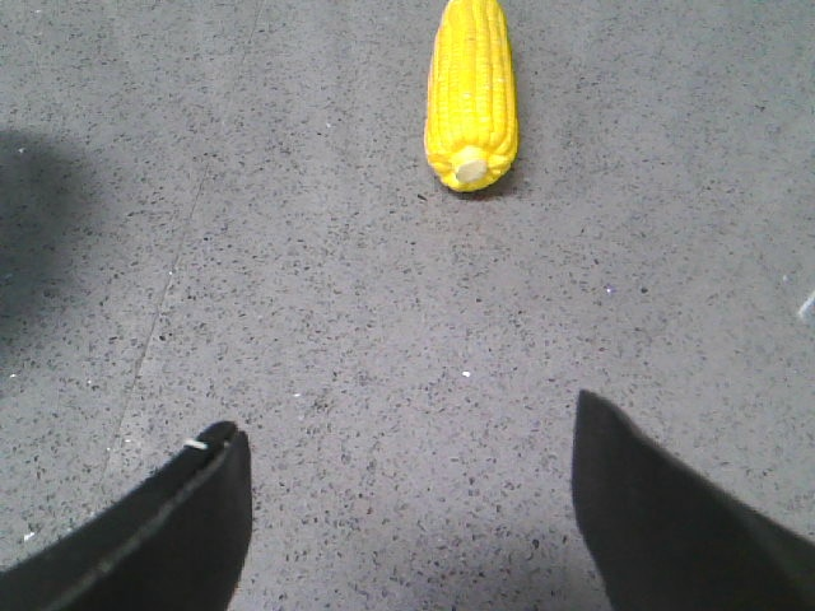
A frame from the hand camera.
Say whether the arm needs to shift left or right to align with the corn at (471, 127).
Right.
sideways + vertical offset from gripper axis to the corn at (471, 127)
Right: 3.0cm / up: 3.7cm.
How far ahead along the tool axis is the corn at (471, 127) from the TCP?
22.7cm.
